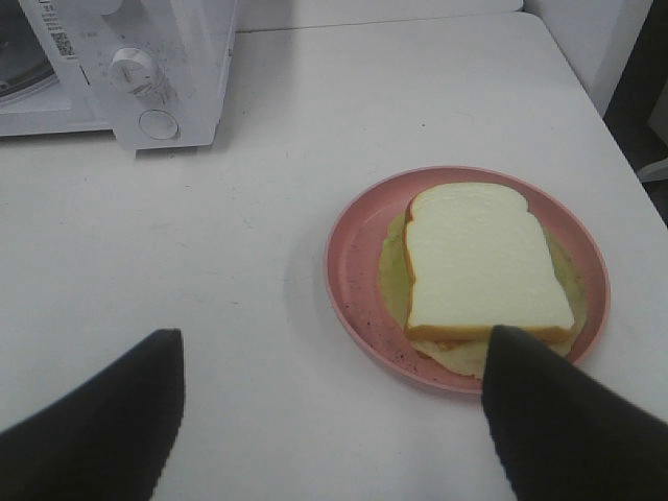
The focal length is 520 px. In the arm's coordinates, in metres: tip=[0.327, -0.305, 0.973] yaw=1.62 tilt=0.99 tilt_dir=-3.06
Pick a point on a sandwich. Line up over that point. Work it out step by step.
Sandwich: at (482, 262)
Where the gripper would land: below the picture
Error right in the picture ≈ 0.101 m
Error up in the picture ≈ 0.151 m
Picture right, in the arm's axes = (cos(yaw), sin(yaw)) = (cos(1.62), sin(1.62)) = (-0.049, 0.999)
Picture up, in the arm's axes = (-sin(yaw), cos(yaw)) = (-0.999, -0.049)
Move = error right · picture right + error up · picture up = 0.101 · (-0.049, 0.999) + 0.151 · (-0.999, -0.049) = (-0.156, 0.093) m
Goal = tip + move = (0.327, -0.305) + (-0.156, 0.093) = (0.171, -0.212) m
Length of the move = √((-0.156)² + 0.093²) = 0.182 m
Already lined up (within 0.02 m)? 0.182 ≥ 0.02, so no
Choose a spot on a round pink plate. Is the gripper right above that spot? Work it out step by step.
Round pink plate: at (355, 262)
Where the gripper would land: below the picture
Error right in the picture ≈ 0.012 m
Error up in the picture ≈ 0.186 m
Picture right, in the arm's axes = (cos(yaw), sin(yaw)) = (cos(1.62), sin(1.62)) = (-0.049, 0.999)
Picture up, in the arm's axes = (-sin(yaw), cos(yaw)) = (-0.999, -0.049)
Move = error right · picture right + error up · picture up = 0.012 · (-0.049, 0.999) + 0.186 · (-0.999, -0.049) = (-0.186, 0.003) m
Goal = tip + move = (0.327, -0.305) + (-0.186, 0.003) = (0.141, -0.302) m
Length of the move = √((-0.186)² + 0.003²) = 0.186 m
Lined up (within 0.02 m)? 0.186 ≥ 0.02, so no
